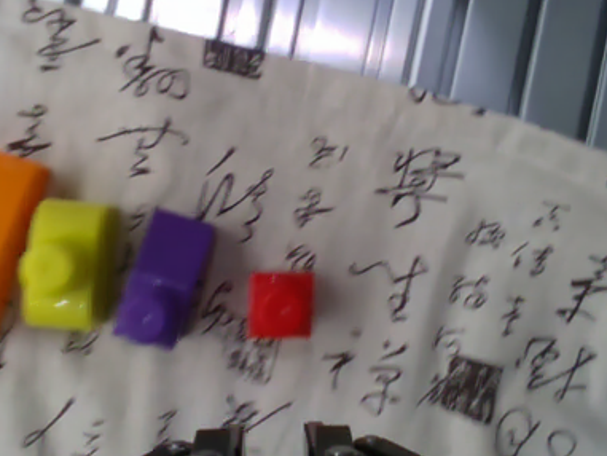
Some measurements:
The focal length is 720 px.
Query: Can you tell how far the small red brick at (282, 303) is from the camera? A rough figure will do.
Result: 13in
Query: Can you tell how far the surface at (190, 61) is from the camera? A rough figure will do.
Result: 15in
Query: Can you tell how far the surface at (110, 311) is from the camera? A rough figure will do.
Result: 15in
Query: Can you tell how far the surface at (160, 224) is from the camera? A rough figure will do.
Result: 14in
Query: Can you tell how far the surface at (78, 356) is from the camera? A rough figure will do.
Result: 15in
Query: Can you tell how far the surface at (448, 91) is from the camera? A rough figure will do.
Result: 15in
